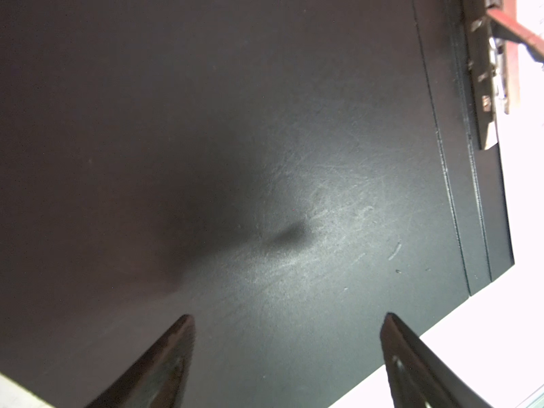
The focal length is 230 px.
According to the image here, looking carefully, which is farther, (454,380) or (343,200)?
(343,200)

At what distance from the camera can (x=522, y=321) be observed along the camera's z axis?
0.198 m

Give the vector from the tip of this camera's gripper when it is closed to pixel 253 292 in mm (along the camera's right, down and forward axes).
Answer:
(-14, -5, 29)

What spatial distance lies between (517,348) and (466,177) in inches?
7.80

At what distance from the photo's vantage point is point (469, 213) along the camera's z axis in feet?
0.479

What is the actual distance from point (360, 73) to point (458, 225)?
0.385 ft

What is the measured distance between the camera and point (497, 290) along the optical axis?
0.176m

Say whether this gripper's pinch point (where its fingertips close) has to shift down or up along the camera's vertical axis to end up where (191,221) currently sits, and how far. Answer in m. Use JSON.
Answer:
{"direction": "up", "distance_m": 0.042}

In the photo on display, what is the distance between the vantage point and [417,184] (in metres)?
0.130

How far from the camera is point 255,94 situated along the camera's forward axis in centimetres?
9.8

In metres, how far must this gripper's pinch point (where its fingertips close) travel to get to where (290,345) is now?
0.055

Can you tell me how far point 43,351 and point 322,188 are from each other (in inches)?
5.68

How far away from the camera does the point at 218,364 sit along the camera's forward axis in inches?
5.14

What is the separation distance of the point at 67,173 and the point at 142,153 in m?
0.027

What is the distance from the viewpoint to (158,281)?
0.110 m

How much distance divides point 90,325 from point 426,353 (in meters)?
0.137

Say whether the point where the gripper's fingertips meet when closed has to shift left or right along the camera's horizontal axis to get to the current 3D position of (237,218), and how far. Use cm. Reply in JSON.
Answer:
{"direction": "left", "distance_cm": 2.1}

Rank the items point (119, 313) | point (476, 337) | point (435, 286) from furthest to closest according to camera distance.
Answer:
point (476, 337) → point (435, 286) → point (119, 313)

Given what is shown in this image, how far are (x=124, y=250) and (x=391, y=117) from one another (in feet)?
0.464

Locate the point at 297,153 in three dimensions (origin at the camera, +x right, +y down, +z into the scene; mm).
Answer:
(13, -23, 109)

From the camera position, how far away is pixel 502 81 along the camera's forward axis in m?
0.122

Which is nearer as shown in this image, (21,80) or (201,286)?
(21,80)

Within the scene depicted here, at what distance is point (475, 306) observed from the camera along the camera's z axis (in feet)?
0.572

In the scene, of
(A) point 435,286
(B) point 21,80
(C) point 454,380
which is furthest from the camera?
(A) point 435,286

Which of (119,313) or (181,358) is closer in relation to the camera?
(181,358)

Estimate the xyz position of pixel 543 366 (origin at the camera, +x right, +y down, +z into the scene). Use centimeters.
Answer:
(29.3, 16.3, 23.1)

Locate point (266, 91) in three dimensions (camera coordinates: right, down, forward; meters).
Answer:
(-0.002, -0.046, 0.099)
